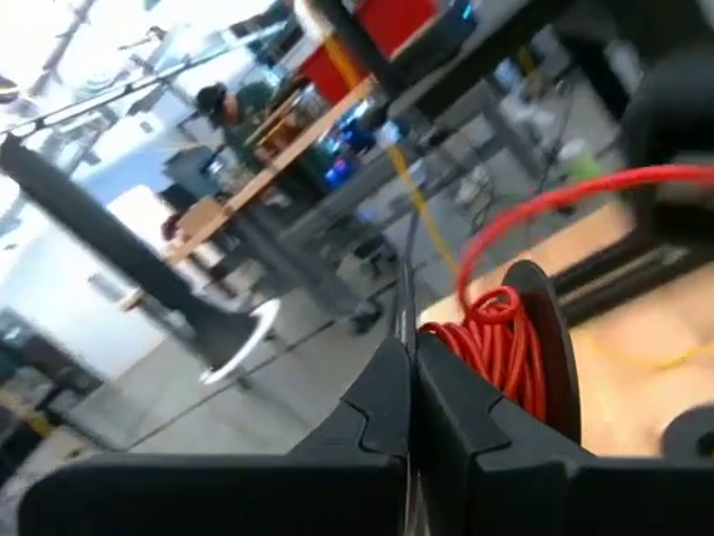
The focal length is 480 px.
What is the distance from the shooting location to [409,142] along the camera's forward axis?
0.876 meters

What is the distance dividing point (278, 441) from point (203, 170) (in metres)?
2.554

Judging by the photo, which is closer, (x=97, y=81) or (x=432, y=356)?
(x=432, y=356)

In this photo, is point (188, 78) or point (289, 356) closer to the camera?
point (289, 356)

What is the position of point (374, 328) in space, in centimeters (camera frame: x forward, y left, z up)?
(262.2, -9.5, -32.8)

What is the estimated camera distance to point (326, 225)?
2.403 metres

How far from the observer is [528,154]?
200.6 cm

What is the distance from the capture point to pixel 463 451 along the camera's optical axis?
0.208 feet

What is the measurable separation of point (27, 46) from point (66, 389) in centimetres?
330.3

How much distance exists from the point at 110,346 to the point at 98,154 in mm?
1753

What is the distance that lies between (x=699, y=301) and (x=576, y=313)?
0.109m

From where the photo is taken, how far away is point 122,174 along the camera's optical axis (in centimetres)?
445.9

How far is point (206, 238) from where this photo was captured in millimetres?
2593

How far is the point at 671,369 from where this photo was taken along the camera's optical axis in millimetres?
375

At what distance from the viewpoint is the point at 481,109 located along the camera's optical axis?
193.9cm

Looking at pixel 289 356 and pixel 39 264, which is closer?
pixel 289 356

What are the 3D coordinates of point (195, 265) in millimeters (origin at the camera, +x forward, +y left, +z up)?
(3492, 1157, 16)
